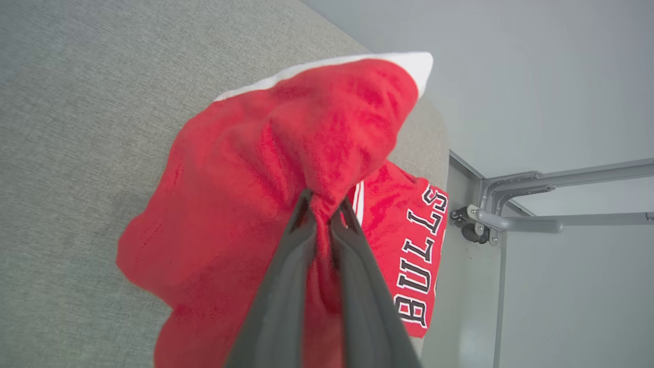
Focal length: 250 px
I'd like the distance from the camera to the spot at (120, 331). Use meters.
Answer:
0.155 meters
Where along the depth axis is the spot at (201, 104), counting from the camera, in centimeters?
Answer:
19.9 centimeters
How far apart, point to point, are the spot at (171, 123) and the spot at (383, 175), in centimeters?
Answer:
18.7 centimeters
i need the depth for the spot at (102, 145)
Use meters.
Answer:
0.163 meters
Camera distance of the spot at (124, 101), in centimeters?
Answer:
17.3 centimeters
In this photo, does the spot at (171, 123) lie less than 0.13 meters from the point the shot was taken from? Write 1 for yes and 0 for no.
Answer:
0
